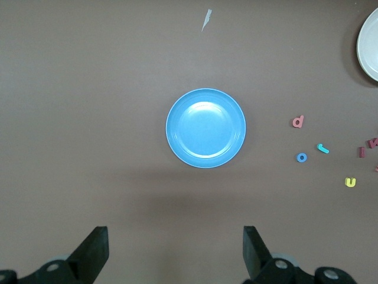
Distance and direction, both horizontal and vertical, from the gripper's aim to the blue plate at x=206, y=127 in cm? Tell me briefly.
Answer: 4.8 cm right and 6.8 cm up, roughly.
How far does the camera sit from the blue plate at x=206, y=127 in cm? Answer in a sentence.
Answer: I'd estimate 58.3 cm.
